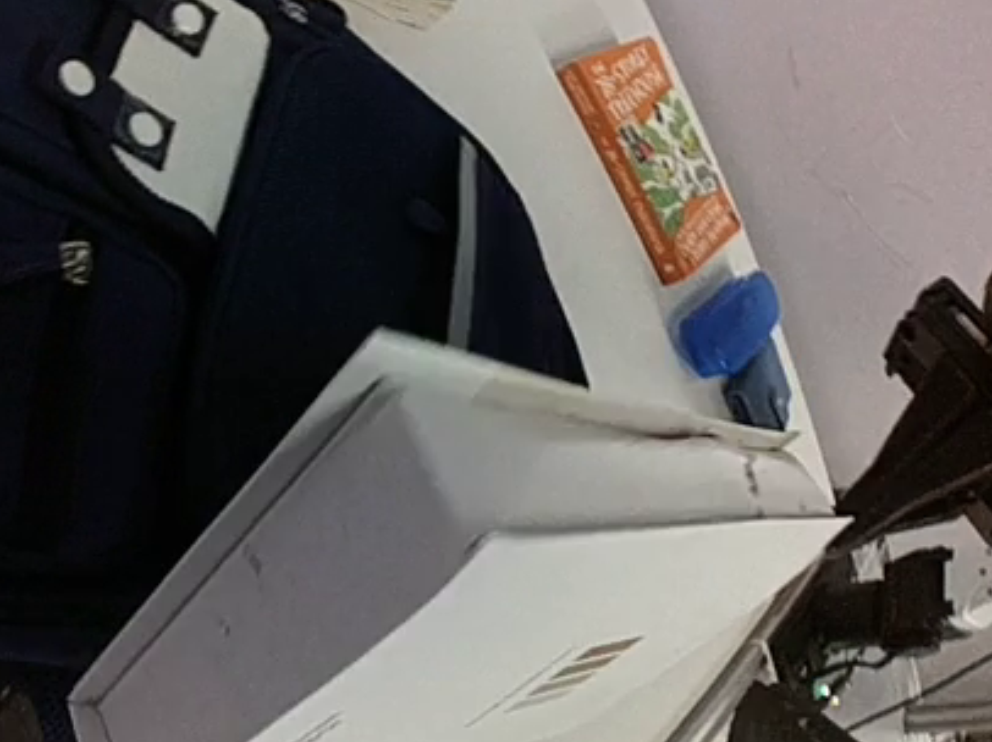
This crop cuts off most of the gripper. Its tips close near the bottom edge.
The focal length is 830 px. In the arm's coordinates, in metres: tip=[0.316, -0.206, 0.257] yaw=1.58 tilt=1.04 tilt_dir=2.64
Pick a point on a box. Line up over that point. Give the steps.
Box: pixel (441, 599)
Going straight down, the gripper lands at: (22, 663)
Offset right in the picture ≈ 0.025 m
Offset up in the picture ≈ 0.019 m
Picture right, in the arm's axes = (cos(yaw), sin(yaw)) = (cos(1.58), sin(1.58)) = (-0.009, 1.000)
Picture up, in the arm's axes = (-sin(yaw), cos(yaw)) = (-1.000, -0.009)
Move = offset right × picture right + offset up × picture up = 0.025 × (-0.009, 1.000) + 0.019 × (-1.000, -0.009) = (-0.019, 0.025) m
Target = tip + move = (0.316, -0.206) + (-0.019, 0.025) = (0.297, -0.181) m
Distance to move = √((-0.019)² + 0.025²) = 0.031 m
Lined up to begin with (within 0.02 m)? 0.031 ≥ 0.02, so no
